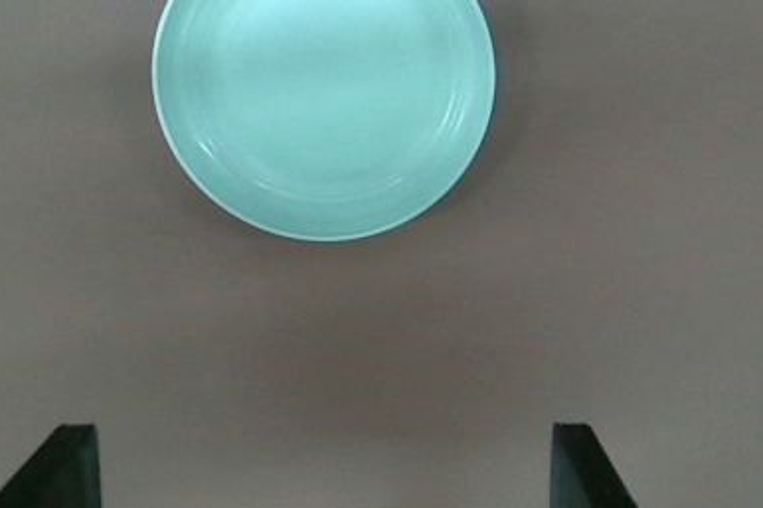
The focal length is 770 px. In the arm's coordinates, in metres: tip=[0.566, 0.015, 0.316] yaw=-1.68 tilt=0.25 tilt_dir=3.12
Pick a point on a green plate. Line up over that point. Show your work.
Green plate: at (321, 72)
Going straight down, the gripper lands at: (344, 77)
Offset right in the image ≈ -0.014 m
Offset up in the image ≈ 0.003 m
Image right, in the arm's axes = (cos(yaw), sin(yaw)) = (cos(-1.68), sin(-1.68)) = (-0.109, -0.994)
Image up, in the arm's axes = (-sin(yaw), cos(yaw)) = (0.994, -0.109)
Move = offset right × image right + offset up × image up = -0.014 × (-0.109, -0.994) + 0.003 × (0.994, -0.109) = (0.005, 0.014) m
Goal = tip + move = (0.566, 0.015) + (0.005, 0.014) = (0.571, 0.029) m
Length of the move = √(0.005² + 0.014²) = 0.015 m
Lined up before moving (within 0.02 m)? 0.015 < 0.02, so yes
